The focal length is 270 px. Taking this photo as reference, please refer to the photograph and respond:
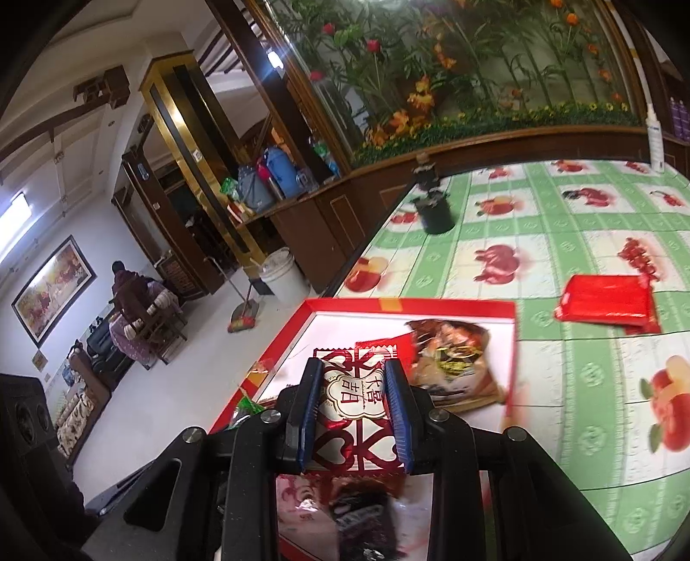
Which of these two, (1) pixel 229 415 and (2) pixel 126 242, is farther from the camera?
(2) pixel 126 242

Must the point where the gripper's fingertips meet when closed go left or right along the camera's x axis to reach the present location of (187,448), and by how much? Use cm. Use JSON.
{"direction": "left", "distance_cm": 5.0}

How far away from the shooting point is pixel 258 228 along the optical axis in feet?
6.609

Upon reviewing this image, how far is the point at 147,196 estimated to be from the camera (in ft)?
8.426

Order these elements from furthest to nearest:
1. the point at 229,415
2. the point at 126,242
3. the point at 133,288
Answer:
the point at 126,242
the point at 133,288
the point at 229,415

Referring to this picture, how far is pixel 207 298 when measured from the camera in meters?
3.314

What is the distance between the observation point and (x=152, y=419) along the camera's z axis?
5.524ft

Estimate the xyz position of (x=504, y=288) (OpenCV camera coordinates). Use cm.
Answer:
(17.6, -1.0, 27.1)

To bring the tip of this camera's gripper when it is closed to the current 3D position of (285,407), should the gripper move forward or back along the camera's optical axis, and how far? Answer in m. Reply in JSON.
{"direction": "back", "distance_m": 0.041}

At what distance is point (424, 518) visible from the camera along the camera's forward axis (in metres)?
0.122

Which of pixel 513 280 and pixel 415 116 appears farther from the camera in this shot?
pixel 415 116

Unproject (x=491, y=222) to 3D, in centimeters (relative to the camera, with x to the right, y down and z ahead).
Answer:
(23.1, -12.5, 38.6)

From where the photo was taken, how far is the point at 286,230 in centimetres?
173.2

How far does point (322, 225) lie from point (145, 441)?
7.503ft

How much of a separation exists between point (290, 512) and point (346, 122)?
165.0 cm

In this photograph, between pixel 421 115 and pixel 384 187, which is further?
pixel 384 187

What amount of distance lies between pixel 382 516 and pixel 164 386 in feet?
9.117

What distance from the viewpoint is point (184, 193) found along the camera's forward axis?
10.481 ft

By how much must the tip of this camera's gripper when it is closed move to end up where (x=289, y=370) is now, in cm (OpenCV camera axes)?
(-7.7, 5.1, 17.6)

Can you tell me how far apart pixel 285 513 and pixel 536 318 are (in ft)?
0.933

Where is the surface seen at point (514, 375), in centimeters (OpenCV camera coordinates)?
(14.0, 6.7, 19.1)

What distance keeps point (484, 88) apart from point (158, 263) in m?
4.811

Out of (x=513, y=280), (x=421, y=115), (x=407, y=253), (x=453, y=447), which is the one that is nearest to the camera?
(x=453, y=447)

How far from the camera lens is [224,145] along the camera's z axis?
177.6 centimetres

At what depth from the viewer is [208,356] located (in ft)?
6.840

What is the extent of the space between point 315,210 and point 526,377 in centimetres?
149.8

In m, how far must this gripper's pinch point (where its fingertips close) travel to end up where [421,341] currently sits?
0.099
